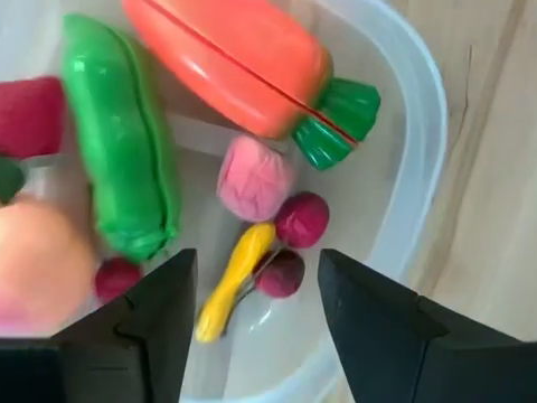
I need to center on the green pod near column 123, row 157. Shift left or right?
Aligning the TCP with the green pod near column 123, row 157 requires a shift to the left.
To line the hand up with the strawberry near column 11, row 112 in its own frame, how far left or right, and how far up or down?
In gripper coordinates, pointing the fingers straight at the strawberry near column 11, row 112 calls for a shift of 7.8 cm to the left and 4.4 cm up.
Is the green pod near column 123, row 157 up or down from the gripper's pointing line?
In gripper coordinates, the vertical direction toward the green pod near column 123, row 157 is up.
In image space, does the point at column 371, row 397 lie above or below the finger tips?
In the photo, the point at column 371, row 397 is below the finger tips.
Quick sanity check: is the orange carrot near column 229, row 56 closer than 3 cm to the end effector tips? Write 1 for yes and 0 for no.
0
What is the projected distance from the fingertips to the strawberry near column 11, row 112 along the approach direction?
Along where the gripper points, the separation between its tips and the strawberry near column 11, row 112 is 1.7 cm.
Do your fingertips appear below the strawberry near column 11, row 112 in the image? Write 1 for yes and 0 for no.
1.
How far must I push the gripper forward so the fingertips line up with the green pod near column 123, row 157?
Depth-wise, along the approach, the green pod near column 123, row 157 lies in front of the fingers by 1.7 cm.
